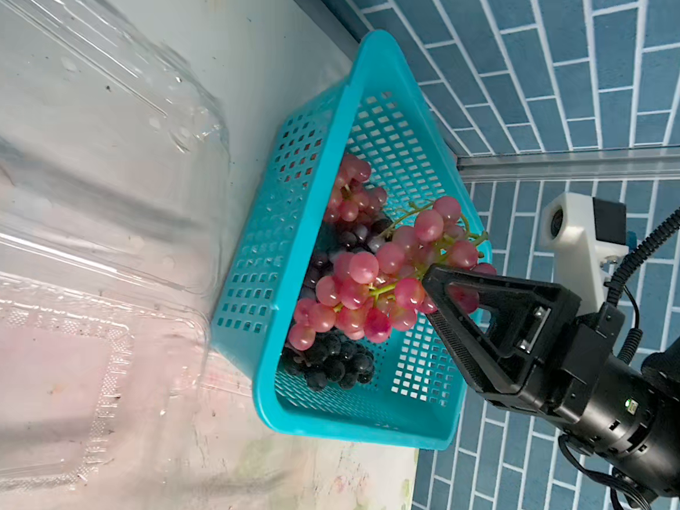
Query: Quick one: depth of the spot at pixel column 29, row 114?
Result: 235 mm
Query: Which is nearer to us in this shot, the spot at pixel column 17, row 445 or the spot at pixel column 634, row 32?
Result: the spot at pixel column 17, row 445
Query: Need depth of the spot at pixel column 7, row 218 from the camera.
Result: 228 mm
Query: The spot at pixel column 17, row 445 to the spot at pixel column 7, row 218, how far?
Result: 113 mm
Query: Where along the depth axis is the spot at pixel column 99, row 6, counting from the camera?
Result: 258 mm
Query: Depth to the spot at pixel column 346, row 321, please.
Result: 273 mm
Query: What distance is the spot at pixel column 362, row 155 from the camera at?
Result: 397 mm
